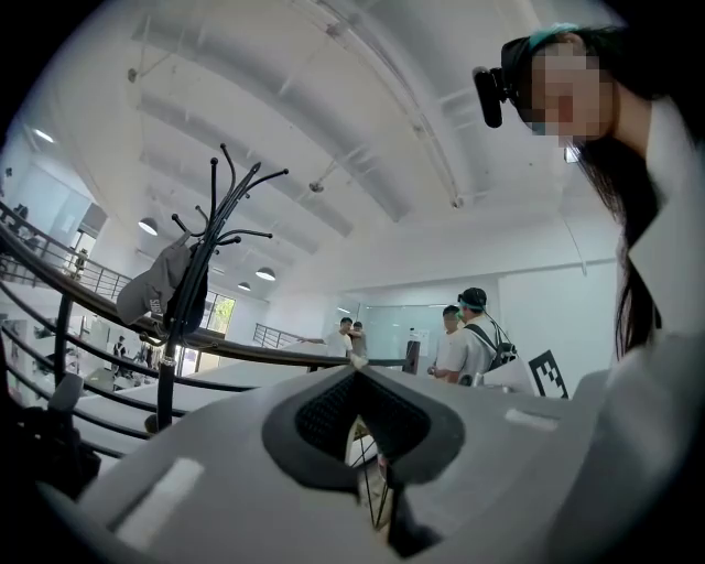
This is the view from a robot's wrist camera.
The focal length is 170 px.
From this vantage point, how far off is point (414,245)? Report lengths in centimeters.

307.6 cm

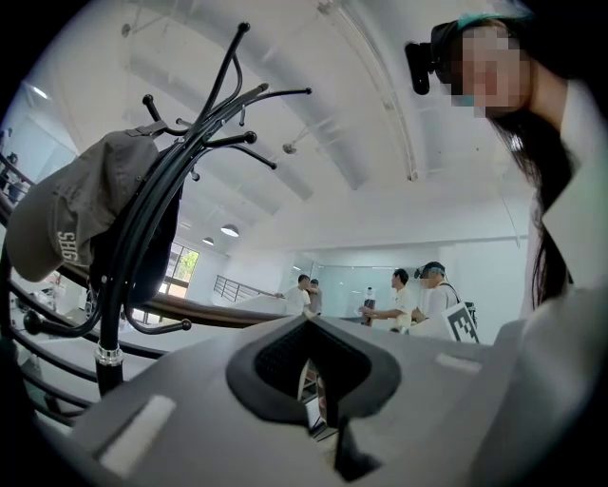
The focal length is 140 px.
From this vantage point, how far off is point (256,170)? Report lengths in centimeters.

329.2 cm

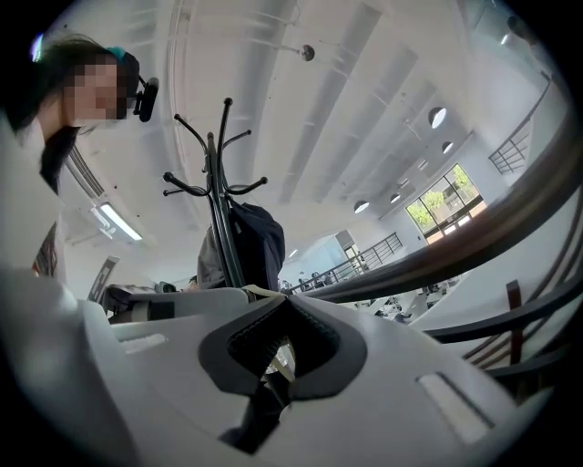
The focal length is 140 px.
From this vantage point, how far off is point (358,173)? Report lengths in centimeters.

433.2 cm

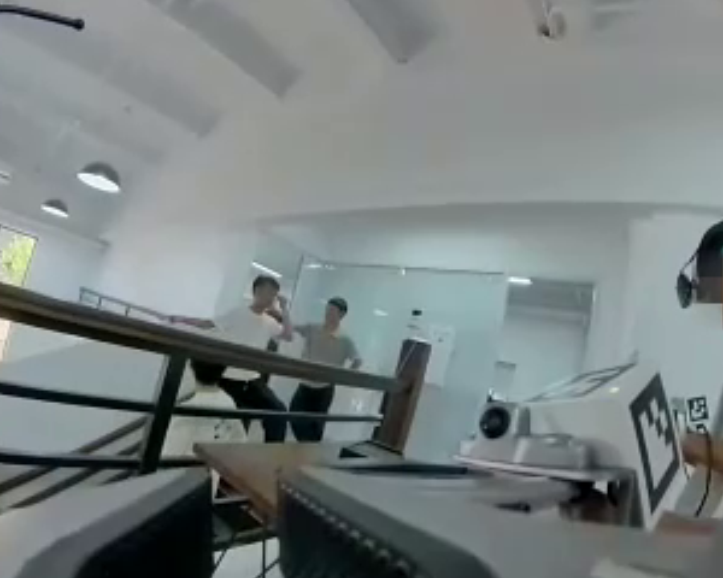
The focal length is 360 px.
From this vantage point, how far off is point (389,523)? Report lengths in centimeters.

7.2 cm

